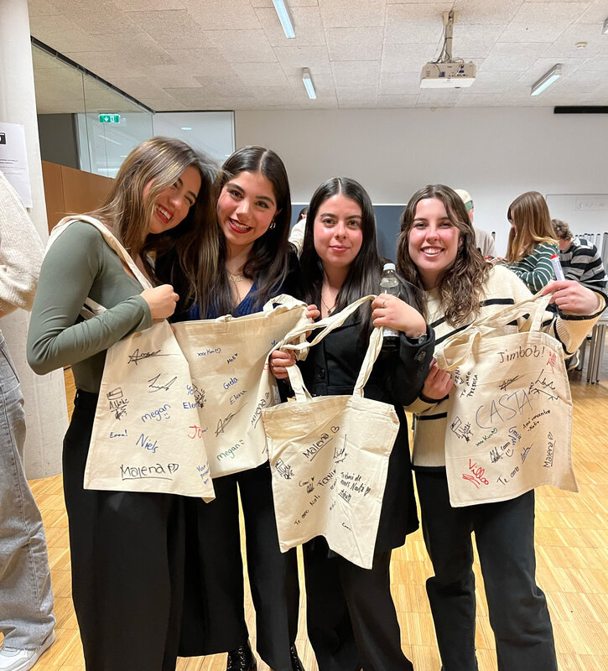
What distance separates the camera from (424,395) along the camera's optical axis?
45.9 inches

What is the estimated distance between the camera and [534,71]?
5430 millimetres

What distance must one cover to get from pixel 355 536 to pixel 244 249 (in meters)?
0.82

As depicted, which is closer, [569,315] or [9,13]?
[569,315]

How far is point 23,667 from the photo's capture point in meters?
1.47

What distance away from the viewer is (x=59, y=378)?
9.22ft

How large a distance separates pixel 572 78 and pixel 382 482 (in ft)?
21.3

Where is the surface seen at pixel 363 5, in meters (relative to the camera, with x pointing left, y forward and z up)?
(-0.49, 3.88, 2.71)

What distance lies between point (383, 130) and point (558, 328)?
6683mm

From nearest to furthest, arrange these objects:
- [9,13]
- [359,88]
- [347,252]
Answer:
[347,252], [9,13], [359,88]

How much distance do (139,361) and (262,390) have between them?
304mm

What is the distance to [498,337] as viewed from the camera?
3.51 feet

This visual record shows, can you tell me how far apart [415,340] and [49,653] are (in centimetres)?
158

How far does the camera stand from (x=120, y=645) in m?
1.07

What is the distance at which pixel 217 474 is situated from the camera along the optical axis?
1.15 m

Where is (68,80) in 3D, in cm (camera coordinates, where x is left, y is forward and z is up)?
(268, 539, 291)

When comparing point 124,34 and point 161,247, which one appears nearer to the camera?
point 161,247

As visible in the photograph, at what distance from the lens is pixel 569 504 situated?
2.54 meters

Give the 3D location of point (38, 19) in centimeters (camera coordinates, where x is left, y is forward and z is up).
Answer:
(235, 419, 280)

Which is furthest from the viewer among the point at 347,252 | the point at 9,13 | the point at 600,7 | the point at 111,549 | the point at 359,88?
the point at 359,88

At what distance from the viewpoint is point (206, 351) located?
44.2 inches

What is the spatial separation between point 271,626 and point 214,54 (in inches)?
207
